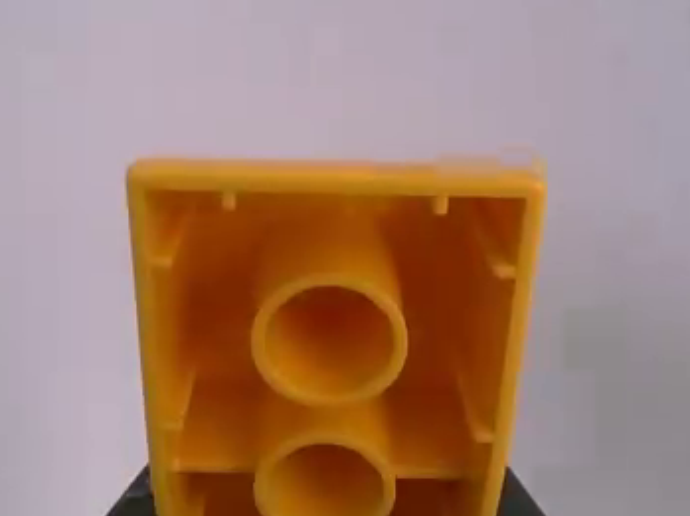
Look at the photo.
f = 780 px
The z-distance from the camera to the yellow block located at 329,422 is 7.8 cm.
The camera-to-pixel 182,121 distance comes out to 29.3 cm.
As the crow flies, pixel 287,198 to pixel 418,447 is 2.9 cm.
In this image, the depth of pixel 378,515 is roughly 7.9 cm.
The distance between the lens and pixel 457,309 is 8.4 cm.
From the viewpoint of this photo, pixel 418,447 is 8.1 cm away.
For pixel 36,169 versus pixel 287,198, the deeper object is pixel 36,169.
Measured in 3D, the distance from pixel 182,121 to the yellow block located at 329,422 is 23.4 cm.
